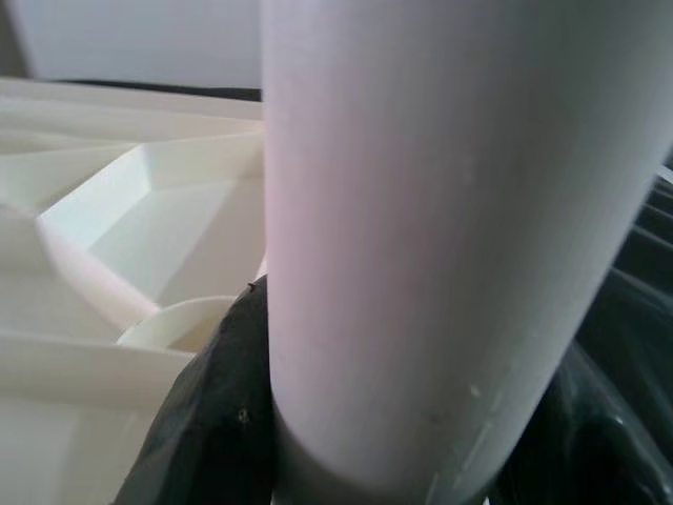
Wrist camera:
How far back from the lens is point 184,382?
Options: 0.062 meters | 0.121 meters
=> 0.062 meters
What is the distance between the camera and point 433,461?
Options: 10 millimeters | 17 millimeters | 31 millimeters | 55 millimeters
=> 55 millimeters
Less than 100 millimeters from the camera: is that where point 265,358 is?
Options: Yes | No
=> Yes
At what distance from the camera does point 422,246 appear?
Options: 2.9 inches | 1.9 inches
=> 1.9 inches
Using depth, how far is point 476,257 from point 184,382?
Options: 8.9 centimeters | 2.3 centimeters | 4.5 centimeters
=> 4.5 centimeters
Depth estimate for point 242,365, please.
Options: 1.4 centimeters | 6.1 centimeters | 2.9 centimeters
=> 6.1 centimeters
